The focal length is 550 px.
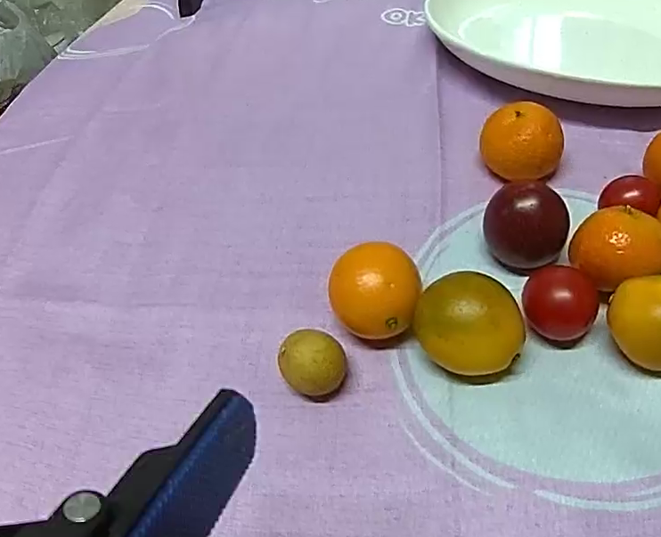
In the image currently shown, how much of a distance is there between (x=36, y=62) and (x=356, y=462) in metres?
1.197

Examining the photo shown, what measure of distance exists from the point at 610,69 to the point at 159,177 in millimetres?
310

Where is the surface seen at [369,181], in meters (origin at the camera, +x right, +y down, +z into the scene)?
(0.020, -0.046, 0.289)

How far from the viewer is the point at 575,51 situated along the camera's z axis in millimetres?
351

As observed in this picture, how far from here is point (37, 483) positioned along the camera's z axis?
0.661 ft

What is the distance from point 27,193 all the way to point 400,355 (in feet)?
0.943

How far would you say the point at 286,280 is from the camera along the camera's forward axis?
25.3 cm

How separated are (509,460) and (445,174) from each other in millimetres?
160

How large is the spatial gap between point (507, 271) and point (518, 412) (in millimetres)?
71

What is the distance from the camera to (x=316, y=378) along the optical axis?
0.197 m

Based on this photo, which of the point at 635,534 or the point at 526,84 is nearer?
the point at 635,534

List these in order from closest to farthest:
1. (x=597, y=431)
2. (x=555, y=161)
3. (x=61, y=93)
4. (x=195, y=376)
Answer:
1. (x=597, y=431)
2. (x=195, y=376)
3. (x=555, y=161)
4. (x=61, y=93)

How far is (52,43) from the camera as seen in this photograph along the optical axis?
47.12 inches

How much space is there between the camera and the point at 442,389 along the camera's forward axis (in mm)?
200

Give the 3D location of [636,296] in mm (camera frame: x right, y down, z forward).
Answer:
(109, 11, 175)

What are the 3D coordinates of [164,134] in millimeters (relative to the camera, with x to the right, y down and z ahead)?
(-117, -87, 357)

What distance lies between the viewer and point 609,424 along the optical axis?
0.174 m

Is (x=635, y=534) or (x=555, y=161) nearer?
(x=635, y=534)

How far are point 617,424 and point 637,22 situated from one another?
36.9cm

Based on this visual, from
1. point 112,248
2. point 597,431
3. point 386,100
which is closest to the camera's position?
point 597,431

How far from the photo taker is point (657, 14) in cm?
37.5

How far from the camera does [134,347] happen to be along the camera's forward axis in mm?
242

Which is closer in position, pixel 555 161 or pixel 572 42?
pixel 555 161
